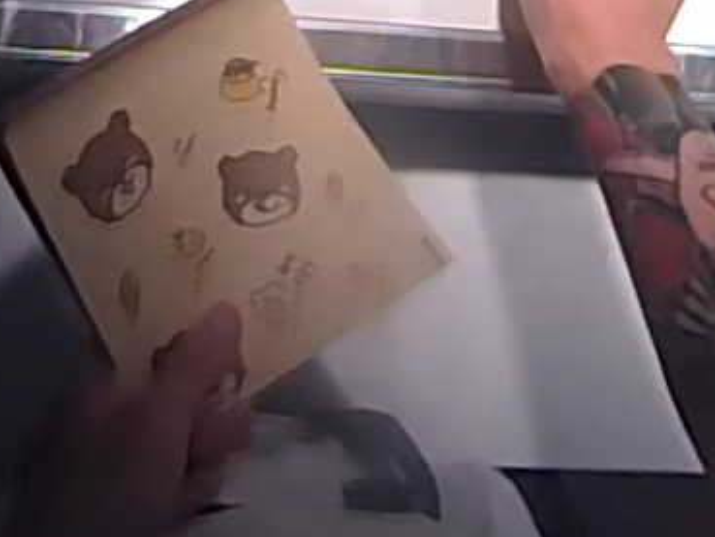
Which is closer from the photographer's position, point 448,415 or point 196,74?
point 196,74

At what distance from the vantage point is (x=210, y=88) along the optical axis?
48.6 centimetres

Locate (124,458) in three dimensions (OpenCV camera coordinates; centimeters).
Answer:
(-8.4, 6.8, 45.5)

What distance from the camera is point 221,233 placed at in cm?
48.8

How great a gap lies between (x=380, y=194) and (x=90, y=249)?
12.6cm

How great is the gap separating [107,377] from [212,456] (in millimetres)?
52

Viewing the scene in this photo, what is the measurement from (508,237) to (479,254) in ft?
0.065

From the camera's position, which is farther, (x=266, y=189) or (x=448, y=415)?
(x=448, y=415)

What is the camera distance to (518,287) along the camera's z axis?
0.735 m

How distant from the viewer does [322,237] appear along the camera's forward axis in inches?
19.84

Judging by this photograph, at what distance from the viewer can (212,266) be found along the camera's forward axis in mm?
484

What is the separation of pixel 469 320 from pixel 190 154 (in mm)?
288

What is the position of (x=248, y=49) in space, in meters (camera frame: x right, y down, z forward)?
(-0.043, -0.087, 0.496)

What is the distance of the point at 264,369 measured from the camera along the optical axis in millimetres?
486

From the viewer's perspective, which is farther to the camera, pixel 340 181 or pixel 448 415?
pixel 448 415

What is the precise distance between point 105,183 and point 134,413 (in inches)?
3.31

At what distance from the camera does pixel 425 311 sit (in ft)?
2.374

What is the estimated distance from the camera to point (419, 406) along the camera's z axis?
2.363ft

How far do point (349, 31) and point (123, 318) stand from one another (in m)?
0.220

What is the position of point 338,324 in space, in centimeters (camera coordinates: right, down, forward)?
(-0.8, 2.2, 50.0)

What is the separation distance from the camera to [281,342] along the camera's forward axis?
490 millimetres
